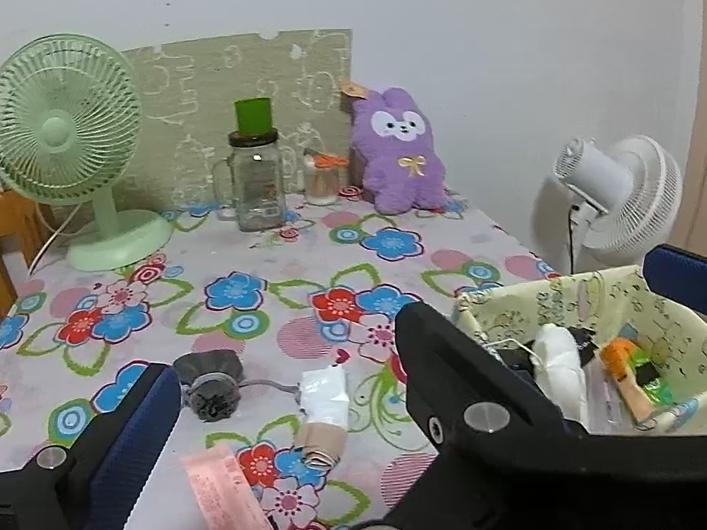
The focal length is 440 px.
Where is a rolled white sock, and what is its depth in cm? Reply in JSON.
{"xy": [323, 396], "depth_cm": 33.0}
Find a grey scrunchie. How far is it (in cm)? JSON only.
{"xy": [210, 385], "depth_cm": 31.3}
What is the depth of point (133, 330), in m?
0.427
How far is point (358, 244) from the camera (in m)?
0.581
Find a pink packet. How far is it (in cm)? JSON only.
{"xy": [227, 504], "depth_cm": 24.9}
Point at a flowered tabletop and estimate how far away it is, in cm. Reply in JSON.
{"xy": [260, 293], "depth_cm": 48.4}
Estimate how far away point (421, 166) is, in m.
0.652
